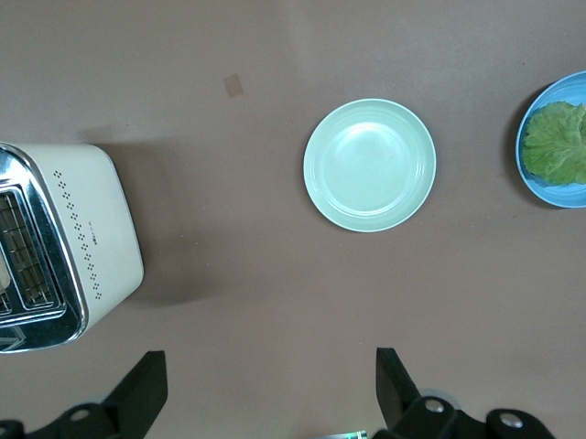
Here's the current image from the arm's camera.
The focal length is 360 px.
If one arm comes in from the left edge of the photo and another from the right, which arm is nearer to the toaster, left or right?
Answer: Left
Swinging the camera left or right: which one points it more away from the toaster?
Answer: Right
